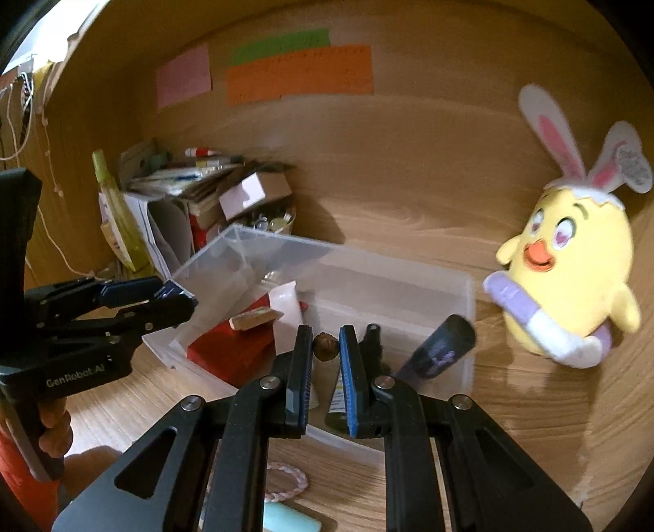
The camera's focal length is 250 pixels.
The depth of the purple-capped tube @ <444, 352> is 5 in.
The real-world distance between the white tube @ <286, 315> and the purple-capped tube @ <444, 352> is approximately 6 in.
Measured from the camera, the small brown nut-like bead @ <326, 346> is 5 in away.
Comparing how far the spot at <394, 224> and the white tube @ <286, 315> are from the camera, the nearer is the white tube @ <286, 315>.
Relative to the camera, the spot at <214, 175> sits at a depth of 11 in.
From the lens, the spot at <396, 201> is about 12 in away.
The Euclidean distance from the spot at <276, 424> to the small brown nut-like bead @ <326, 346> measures 2 in.
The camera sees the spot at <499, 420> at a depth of 6 in.
